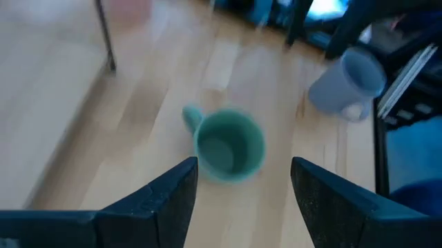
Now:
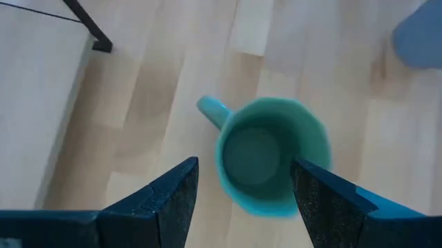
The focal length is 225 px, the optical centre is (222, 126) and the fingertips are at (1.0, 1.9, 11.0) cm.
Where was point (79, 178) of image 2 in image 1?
[73, 166]
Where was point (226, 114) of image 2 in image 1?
[201, 118]
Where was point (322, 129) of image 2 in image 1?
[263, 140]
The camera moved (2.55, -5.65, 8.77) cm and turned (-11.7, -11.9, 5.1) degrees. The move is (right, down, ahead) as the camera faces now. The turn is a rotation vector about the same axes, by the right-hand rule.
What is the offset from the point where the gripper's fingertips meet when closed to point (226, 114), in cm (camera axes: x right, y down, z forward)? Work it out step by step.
In image 1: (201, 118)
Lens distortion: small
Corrected for the turn = (201, 118) rotated by (11.7, 11.9, -5.1) degrees = (245, 71)
Parallax in y = 71 - 114 = -43 px
Pixels from centre = 71 - 126 = -55 px
Depth = (focal length · move down - pixels from centre · move ahead) / parallax = (225 · (-5.65) - (-55) · 8.77) / (-43) = (-1271.25 - (-482.35)) / (-43) = -788.9 / (-43) = 18.3 cm
Right of the camera = (x - centre x) · depth / focal length = (226 - 222) · 18.3 / 225 = 0.3 cm
Down from the camera = (y - centre y) · depth / focal length = (114 - 126) · 18.3 / 225 = -1.0 cm
From the fingertips = (right, down, depth) - fingertips = (0.3, -1.0, 18.3) - (1.0, 1.9, 11.0) = (-0.7, -2.9, 7.3) cm
Between the fingers? no
